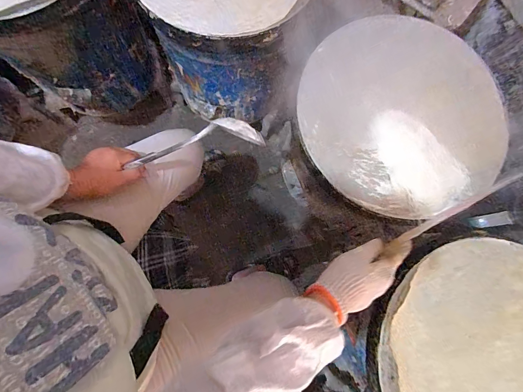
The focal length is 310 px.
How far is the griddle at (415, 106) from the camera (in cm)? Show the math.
Endpoints: (296, 118), (508, 118)
Physical size ≈ 37.9 cm
Apparent size = 508 - 296 = 212 px
Depth = focal length · physical size / apparent size = 310 · 37.9 / 212 = 55.4 cm
